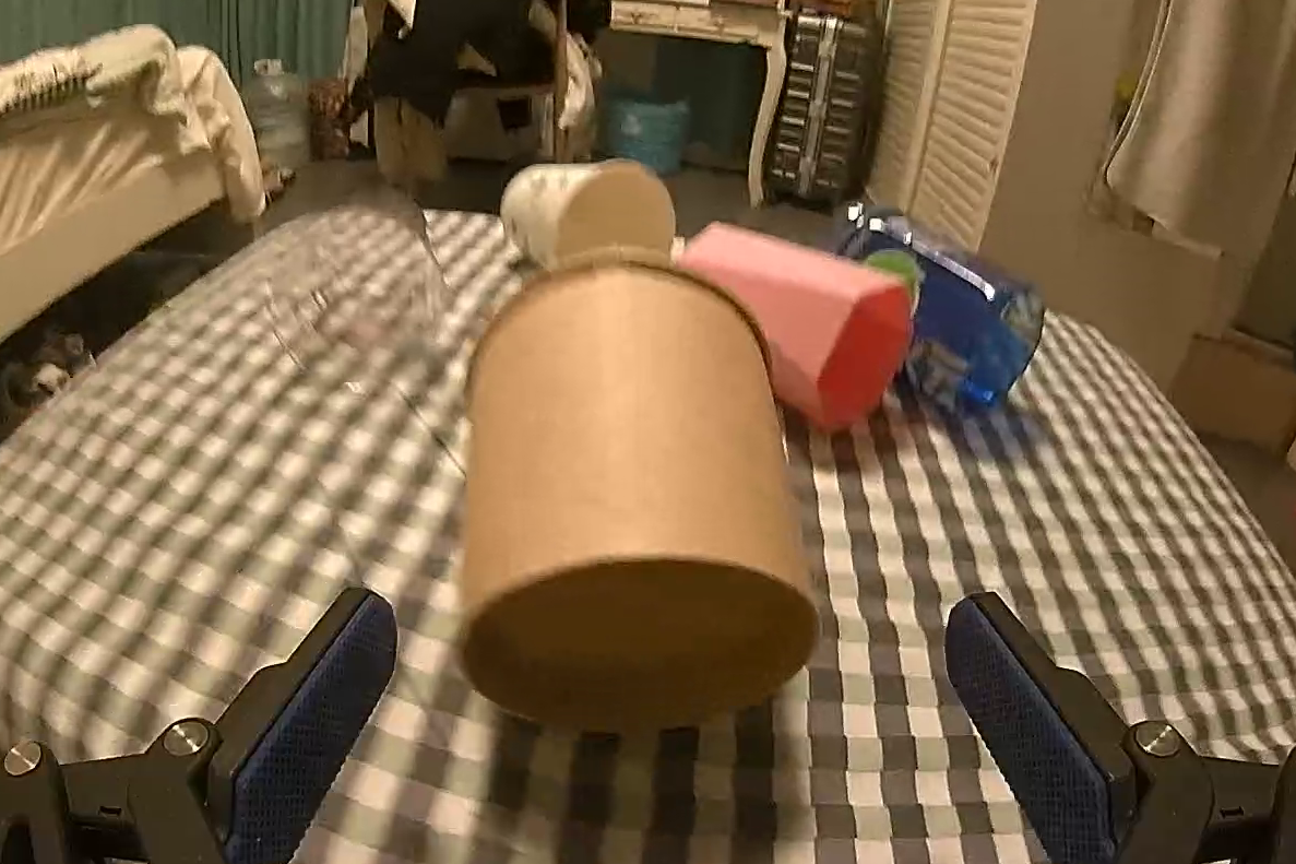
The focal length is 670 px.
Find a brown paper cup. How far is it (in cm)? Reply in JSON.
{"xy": [635, 576], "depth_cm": 10.8}
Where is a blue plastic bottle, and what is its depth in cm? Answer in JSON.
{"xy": [975, 320], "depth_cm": 25.5}
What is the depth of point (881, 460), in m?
0.251
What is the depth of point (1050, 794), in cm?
6.6
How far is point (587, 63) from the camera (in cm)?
172.6
